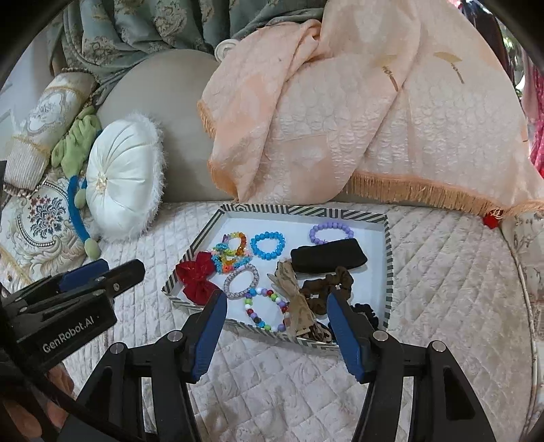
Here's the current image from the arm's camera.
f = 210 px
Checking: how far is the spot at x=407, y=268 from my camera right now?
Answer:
The spot at x=407, y=268 sits about 27.6 cm away.
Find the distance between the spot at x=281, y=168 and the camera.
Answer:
About 41.6 cm.
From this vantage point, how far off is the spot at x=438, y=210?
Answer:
The spot at x=438, y=210 sits about 34.4 cm away.
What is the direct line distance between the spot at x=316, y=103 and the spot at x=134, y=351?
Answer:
About 41.3 cm apart.
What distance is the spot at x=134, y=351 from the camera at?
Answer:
6.6 cm, roughly.
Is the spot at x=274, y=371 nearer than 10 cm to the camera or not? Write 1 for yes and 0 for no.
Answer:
0
